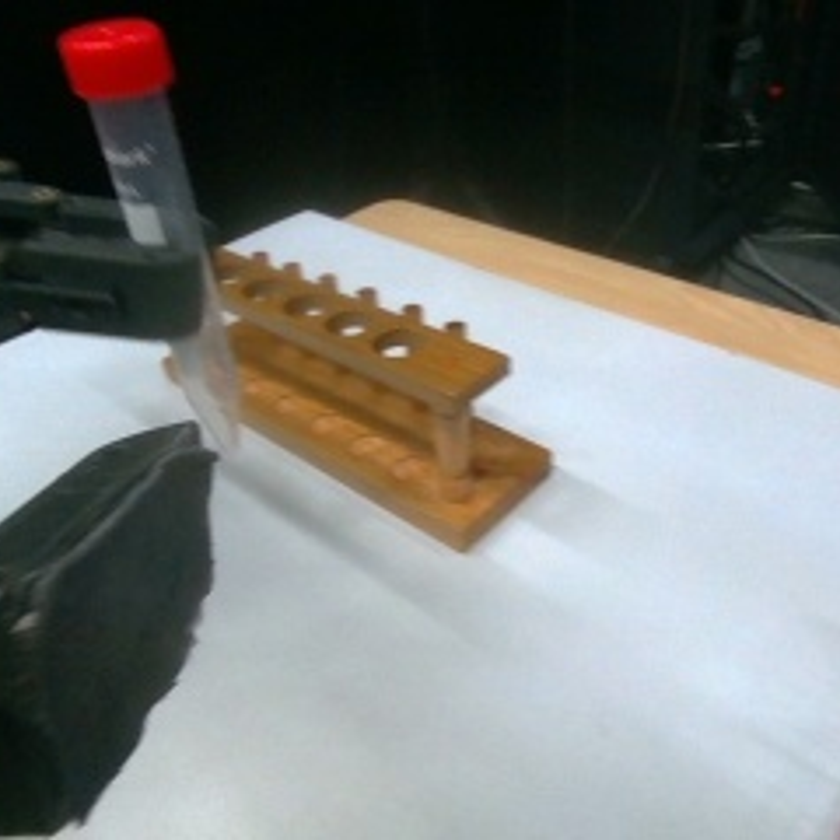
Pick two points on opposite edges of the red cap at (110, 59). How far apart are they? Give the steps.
Real span: about 2.2 cm
Endpoints: (67, 67), (167, 50)
Apparent span = sqrt((167 - 67)^2 + (67 - 50)^2) = 101 px
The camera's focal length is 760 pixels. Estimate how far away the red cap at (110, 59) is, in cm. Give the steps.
Distance from the camera = focal length * real span / apparent span = 760 * 2.2 / 101 = 16.6 cm
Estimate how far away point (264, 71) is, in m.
1.402
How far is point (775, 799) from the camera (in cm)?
24.1
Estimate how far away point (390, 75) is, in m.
1.635
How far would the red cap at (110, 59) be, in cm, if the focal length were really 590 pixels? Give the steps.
Distance from the camera = focal length * real span / apparent span = 590 * 2.2 / 101 = 12.9 cm
